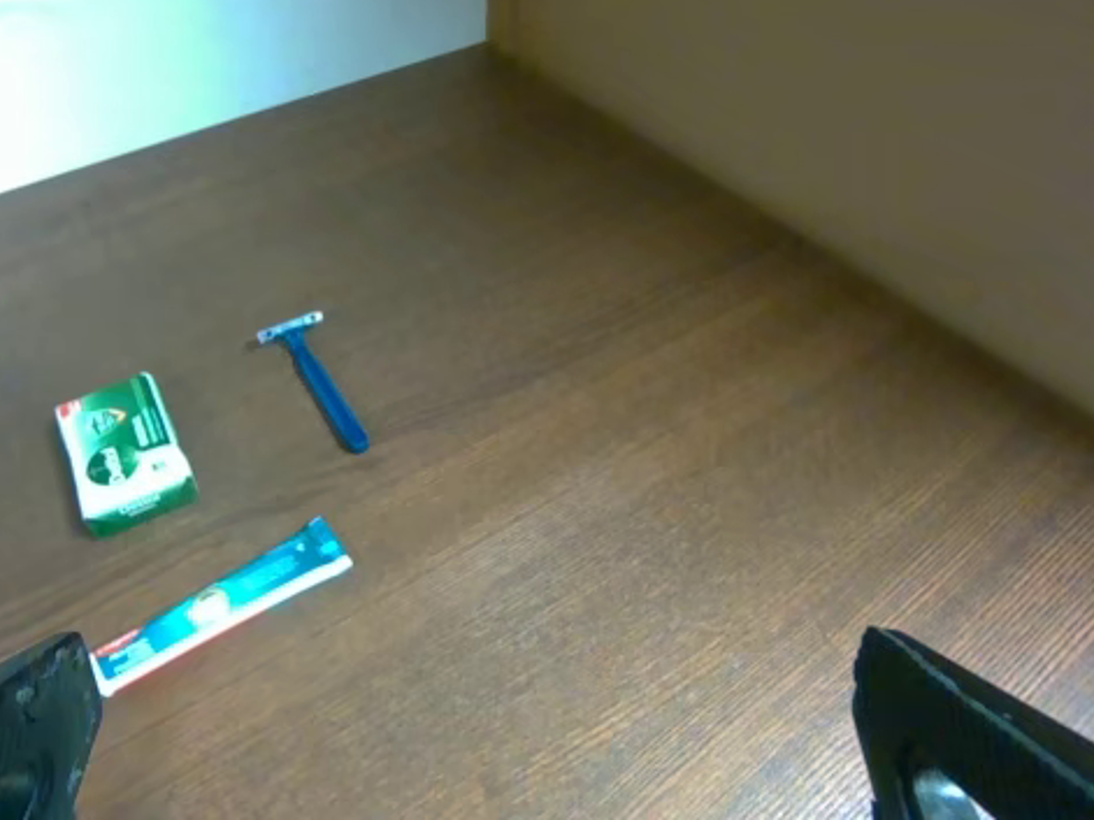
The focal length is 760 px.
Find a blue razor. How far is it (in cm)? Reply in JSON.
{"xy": [284, 333], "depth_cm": 49.7}
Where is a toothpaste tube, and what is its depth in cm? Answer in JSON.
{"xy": [310, 560], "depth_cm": 38.3}
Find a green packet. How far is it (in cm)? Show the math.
Position in the image: (128, 463)
Edges: (72, 475), (175, 433)
Size in pixels = √((175 - 72)² + (475 - 433)²) = 111 px
Real size ≈ 5.7 cm
Distance = focal length × real size / size in pixels = 760 × 5.7 / 111 = 39.0 cm
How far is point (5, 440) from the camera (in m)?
0.449
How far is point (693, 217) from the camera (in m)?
0.591
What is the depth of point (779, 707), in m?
0.341
